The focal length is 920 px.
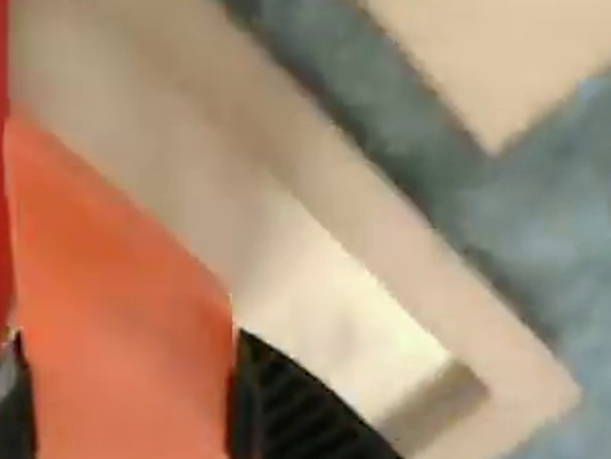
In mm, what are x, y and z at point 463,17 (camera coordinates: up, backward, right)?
(25, -115, 18)

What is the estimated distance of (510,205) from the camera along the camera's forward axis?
0.410 ft

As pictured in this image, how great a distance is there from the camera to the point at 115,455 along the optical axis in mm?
124

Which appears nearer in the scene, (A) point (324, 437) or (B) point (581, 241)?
(A) point (324, 437)

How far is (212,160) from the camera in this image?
0.120 meters

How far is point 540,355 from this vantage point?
133mm

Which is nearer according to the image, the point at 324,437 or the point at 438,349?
the point at 324,437

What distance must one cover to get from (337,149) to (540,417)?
0.051 meters

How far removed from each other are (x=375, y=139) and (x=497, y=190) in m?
0.017

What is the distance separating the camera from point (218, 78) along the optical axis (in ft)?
0.365

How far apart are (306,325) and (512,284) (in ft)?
0.093

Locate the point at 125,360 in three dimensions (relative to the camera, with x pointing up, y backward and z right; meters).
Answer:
(-0.017, -0.117, -0.023)

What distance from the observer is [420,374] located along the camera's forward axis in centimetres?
13.8

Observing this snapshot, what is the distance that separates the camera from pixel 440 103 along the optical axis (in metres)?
0.119

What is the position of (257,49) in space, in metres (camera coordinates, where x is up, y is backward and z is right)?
(0.021, -0.110, -0.006)

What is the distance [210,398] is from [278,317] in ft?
0.053

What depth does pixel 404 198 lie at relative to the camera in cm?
12.1

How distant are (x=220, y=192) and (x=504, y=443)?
5.6 cm

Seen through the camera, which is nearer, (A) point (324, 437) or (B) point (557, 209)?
(A) point (324, 437)

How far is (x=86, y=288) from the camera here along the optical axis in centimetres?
11.1

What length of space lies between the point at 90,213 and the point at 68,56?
20 mm
